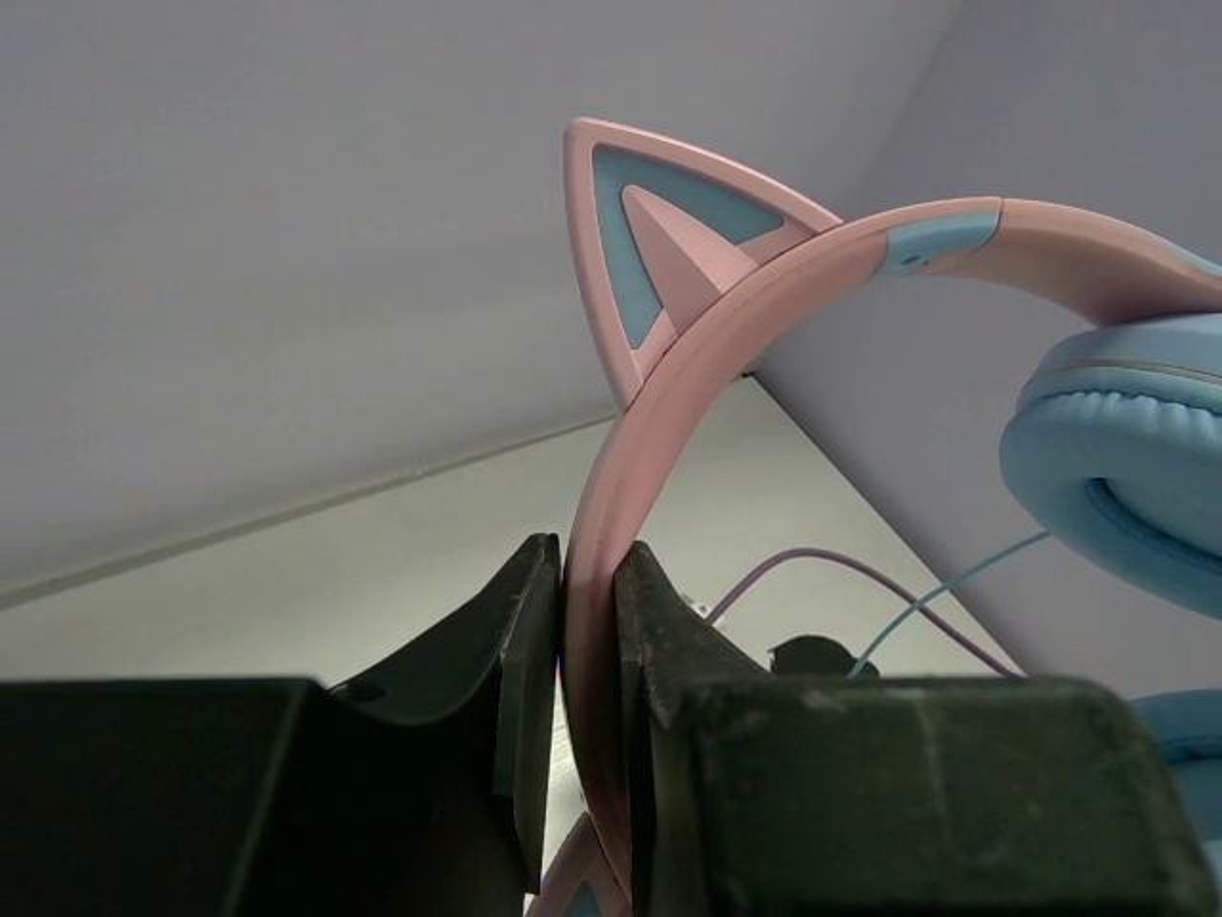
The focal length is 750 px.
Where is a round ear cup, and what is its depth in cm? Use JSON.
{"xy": [1114, 434], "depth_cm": 14.0}
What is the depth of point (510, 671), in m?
0.08
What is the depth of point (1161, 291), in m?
0.14
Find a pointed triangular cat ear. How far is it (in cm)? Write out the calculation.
Pixel: (673, 220)
Endpoints: (569, 128), (717, 299)
Span in pixels = √((717 − 569)² + (299 − 128)²) = 226 px
Real span ≈ 4.1 cm
Distance from the camera = focal length × real span ÷ span in pixels = 750 × 4.1 ÷ 226 = 13.6 cm
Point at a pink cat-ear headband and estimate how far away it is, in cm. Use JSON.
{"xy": [701, 258], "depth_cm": 13.5}
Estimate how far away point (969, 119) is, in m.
0.78
